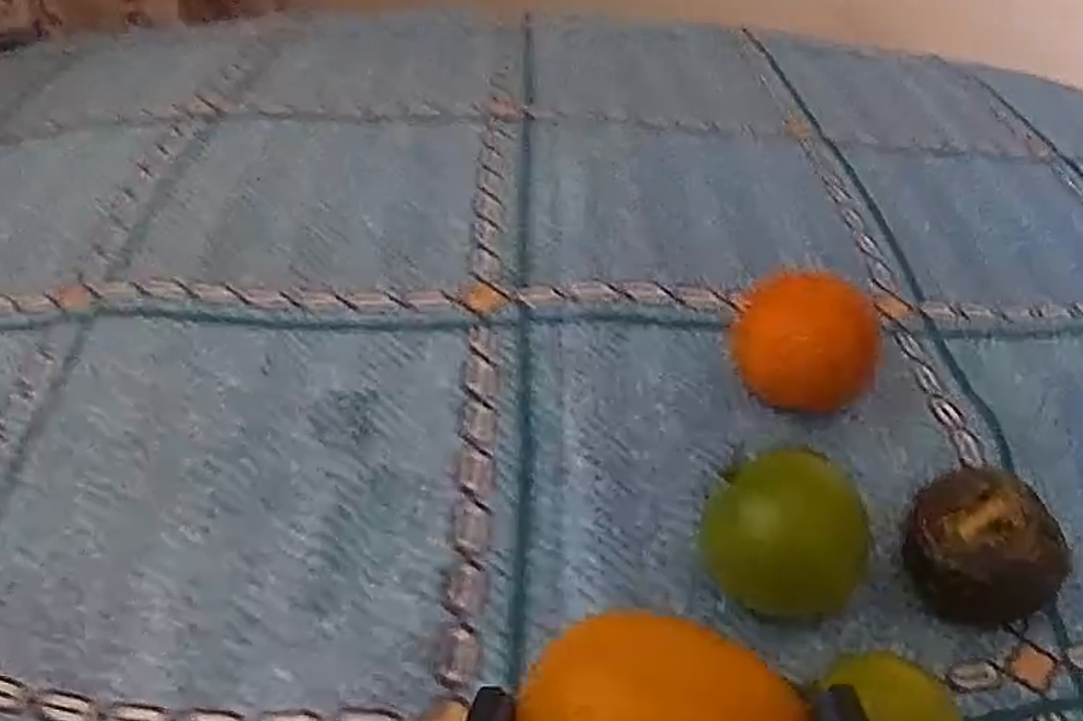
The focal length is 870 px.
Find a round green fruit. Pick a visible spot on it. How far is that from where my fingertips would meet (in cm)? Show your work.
Where the fingertips would meet: pixel (664, 715), depth ~ 13.1 cm
Round green fruit: pixel (785, 534), depth ~ 16.7 cm
Forward = object depth - fingertip depth = 16.7 - 13.1 = 3.6 cm
Right of the fingertips ~ 2.3 cm
Down from the fingertips ~ -2.6 cm
Total distance = sqrt(forward**2 + right**2 + down**2) = sqrt(3.6**2 + 2.3**2 + (-2.6)**2) = 5.0 cm
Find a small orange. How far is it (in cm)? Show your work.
Location: (806, 340)
Edges: (729, 342), (881, 342)
Size in pixels = 881 - 729 = 152 px
Actual size ~ 3.9 cm
Distance = focal length * actual size / size in pixels = 870 * 3.9 / 152 = 22.3 cm
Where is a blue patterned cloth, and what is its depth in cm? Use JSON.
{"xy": [112, 460], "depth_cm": 17.9}
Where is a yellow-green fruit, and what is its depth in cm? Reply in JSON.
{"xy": [902, 707], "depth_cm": 14.7}
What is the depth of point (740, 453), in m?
0.21
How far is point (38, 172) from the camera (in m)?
0.26
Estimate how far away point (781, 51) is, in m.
0.43
